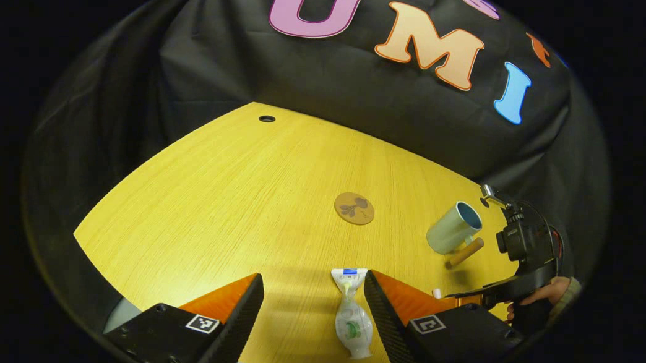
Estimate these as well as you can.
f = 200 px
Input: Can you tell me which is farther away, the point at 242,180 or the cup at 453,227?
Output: point at 242,180
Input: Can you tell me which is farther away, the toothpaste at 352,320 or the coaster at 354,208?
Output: coaster
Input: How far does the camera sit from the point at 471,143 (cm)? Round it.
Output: 59
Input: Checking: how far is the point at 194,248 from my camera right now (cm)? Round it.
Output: 23
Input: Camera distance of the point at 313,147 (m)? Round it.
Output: 0.55
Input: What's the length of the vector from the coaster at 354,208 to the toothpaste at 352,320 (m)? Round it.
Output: 0.25
